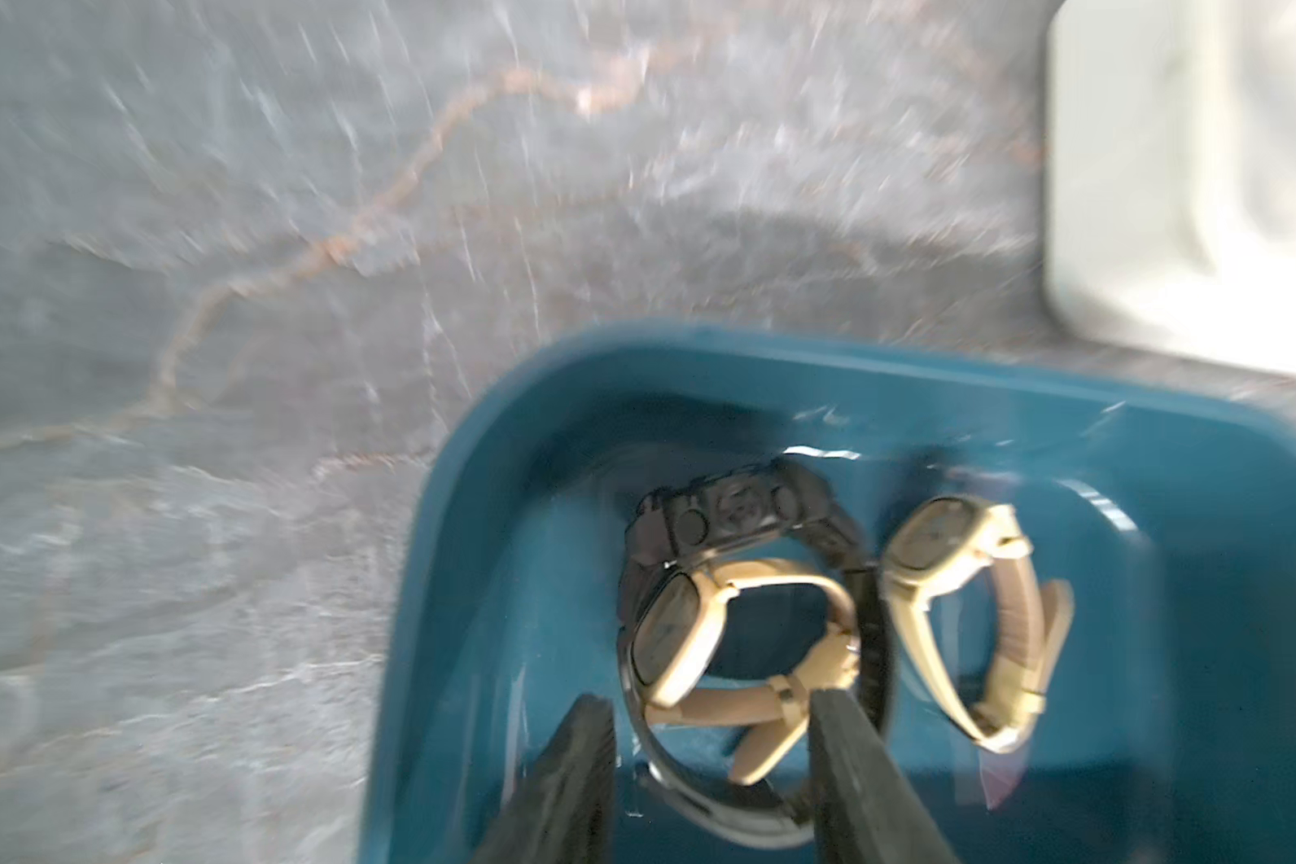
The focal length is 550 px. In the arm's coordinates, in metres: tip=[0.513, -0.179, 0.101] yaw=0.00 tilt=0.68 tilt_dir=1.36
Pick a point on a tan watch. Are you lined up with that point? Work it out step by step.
Tan watch: pixel (675, 638)
Where the gripper would land, going straight down: (675, 663)
Gap right in the picture ~ 0.000 m
Gap up in the picture ~ 0.005 m
Picture right, in the arm's axes = (cos(yaw), sin(yaw)) = (cos(0.00), sin(0.00)) = (1.000, 0.000)
Picture up, in the arm's axes = (-sin(yaw), cos(yaw)) = (0.000, 1.000)
Move = gap right * picture right + gap up * picture up = 0.000 * (1.000, 0.000) + 0.005 * (0.000, 1.000) = (0.000, 0.005) m
Goal = tip + move = (0.513, -0.179) + (0.000, 0.005) = (0.513, -0.174) m
Length of the move = sqrt(0.000**2 + 0.005**2) = 0.005 m
Lined up (within 0.02 m)? 0.005 < 0.02, so yes
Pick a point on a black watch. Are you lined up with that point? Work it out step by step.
Black watch: pixel (736, 510)
Where the gripper would land, going straight down: (675, 663)
Gap right in the picture ~ 0.014 m
Gap up in the picture ~ 0.035 m
Picture right, in the arm's axes = (cos(yaw), sin(yaw)) = (cos(0.00), sin(0.00)) = (1.000, 0.000)
Picture up, in the arm's axes = (-sin(yaw), cos(yaw)) = (0.000, 1.000)
Move = gap right * picture right + gap up * picture up = 0.014 * (1.000, 0.000) + 0.035 * (0.000, 1.000) = (0.014, 0.035) m
Goal = tip + move = (0.513, -0.179) + (0.014, 0.035) = (0.527, -0.144) m
Length of the move = sqrt(0.014**2 + 0.035**2) = 0.038 m
Lined up (within 0.02 m)? 0.038 >= 0.02, so no
